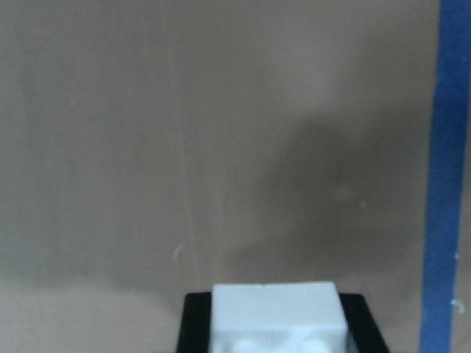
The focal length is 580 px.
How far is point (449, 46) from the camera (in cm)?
15.5
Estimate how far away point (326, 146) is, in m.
0.161
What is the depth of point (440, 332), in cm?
18.1
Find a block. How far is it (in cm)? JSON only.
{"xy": [277, 333], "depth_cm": 12.3}
